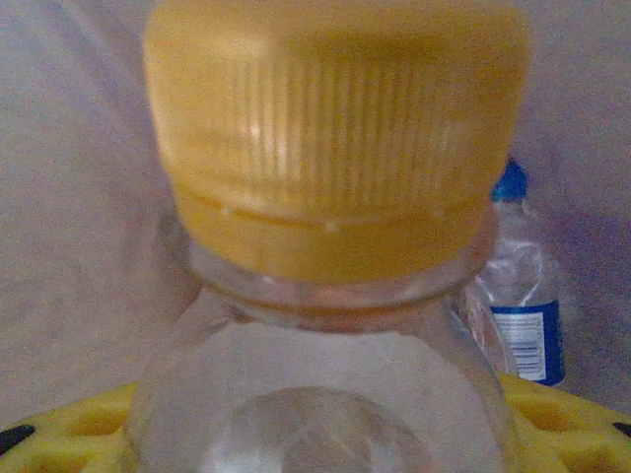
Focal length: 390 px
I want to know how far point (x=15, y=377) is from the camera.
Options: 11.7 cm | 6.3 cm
11.7 cm
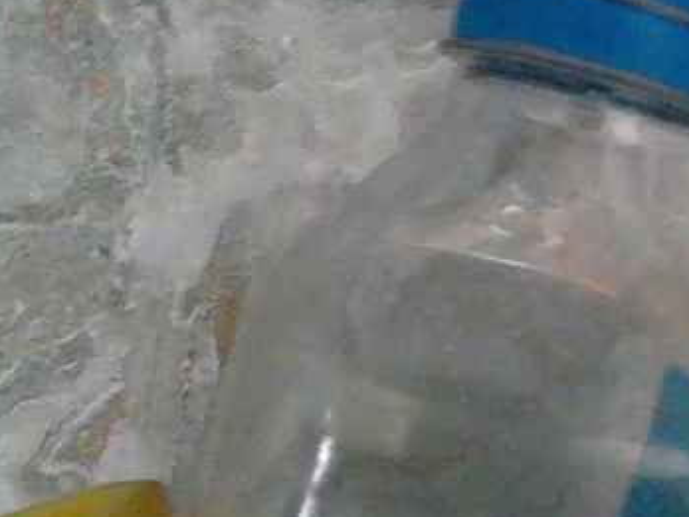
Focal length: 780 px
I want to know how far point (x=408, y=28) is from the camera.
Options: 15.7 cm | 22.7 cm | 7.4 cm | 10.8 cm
10.8 cm
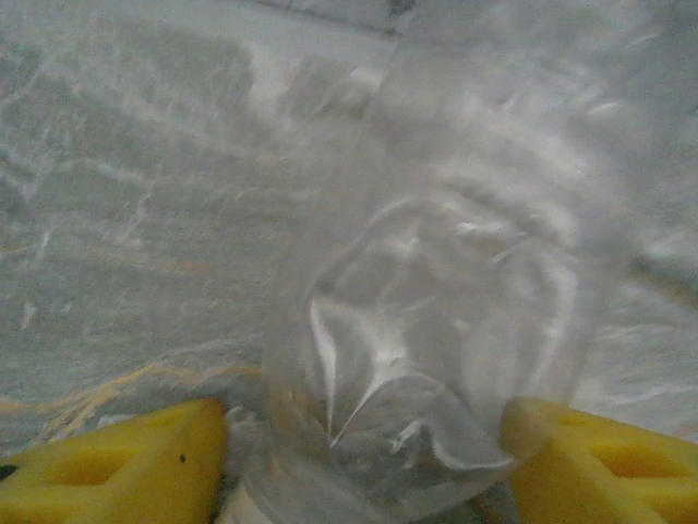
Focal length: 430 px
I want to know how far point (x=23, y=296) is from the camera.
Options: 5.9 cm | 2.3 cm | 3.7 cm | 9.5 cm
9.5 cm
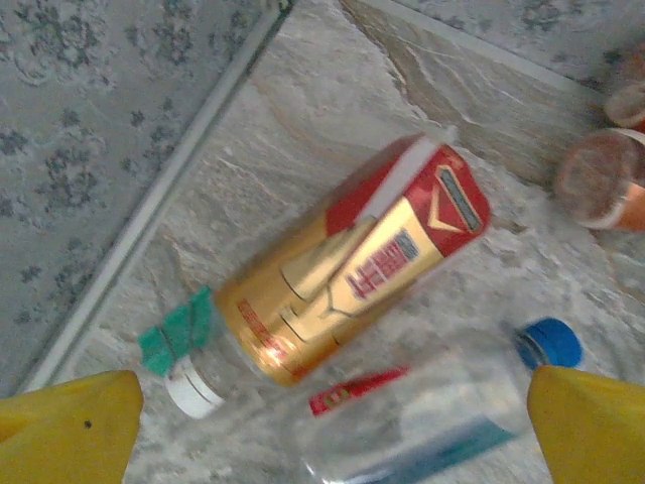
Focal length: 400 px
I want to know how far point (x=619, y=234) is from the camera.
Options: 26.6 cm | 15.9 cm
26.6 cm
